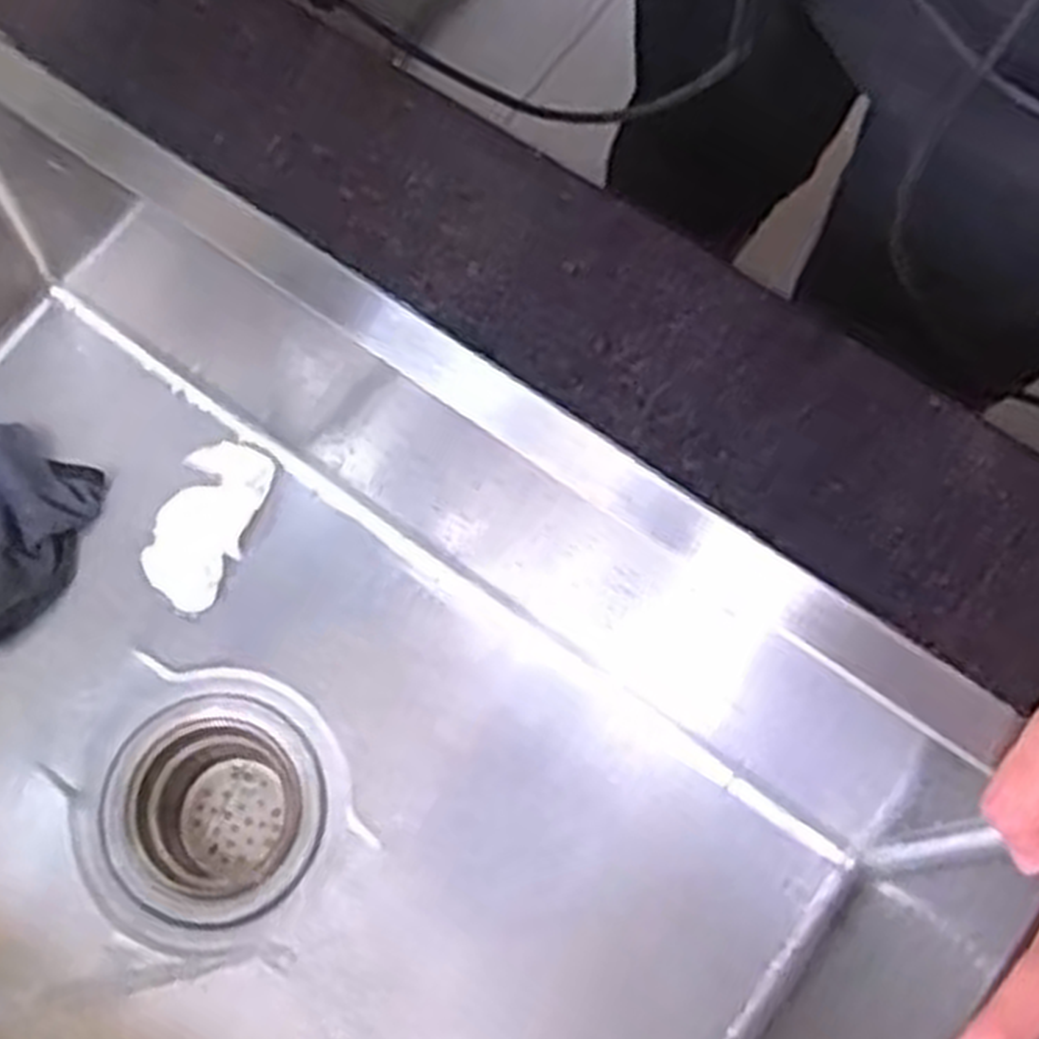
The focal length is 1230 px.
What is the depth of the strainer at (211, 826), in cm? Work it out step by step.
Edges: (208, 693), (208, 931)
Real span ≈ 12.3 cm
Apparent span = 931 - 693 = 238 px
Distance = focal length · real span / apparent span = 1230 · 12.3 / 238 = 63.6 cm
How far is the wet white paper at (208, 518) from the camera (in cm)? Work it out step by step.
Edges: (249, 442), (169, 604)
Real span ≈ 9.5 cm
Apparent span = √((249 - 169)² + (604 - 442)²) = 181 px
Distance = focal length · real span / apparent span = 1230 · 9.5 / 181 = 64.6 cm
